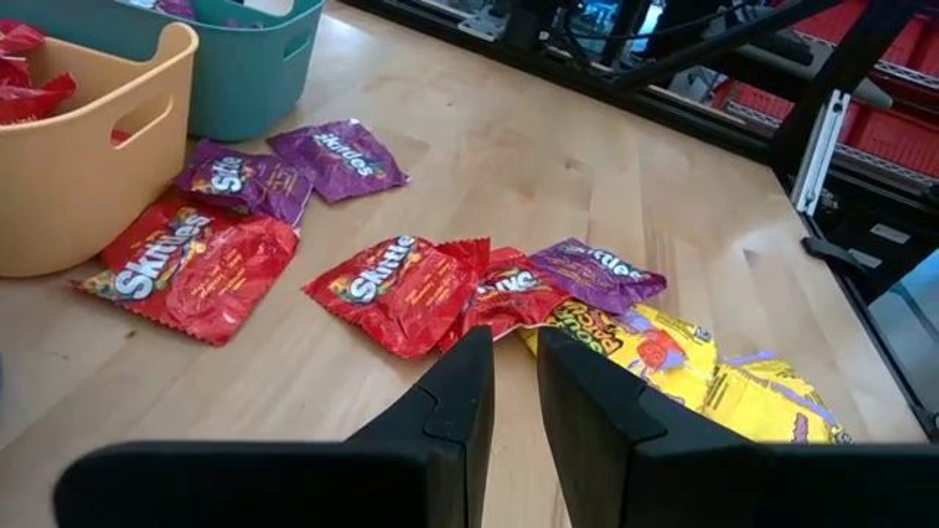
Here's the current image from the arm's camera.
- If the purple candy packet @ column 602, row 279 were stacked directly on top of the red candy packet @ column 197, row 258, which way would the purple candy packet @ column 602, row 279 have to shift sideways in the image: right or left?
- Left.
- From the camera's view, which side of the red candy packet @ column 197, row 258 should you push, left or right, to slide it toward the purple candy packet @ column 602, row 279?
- Left.
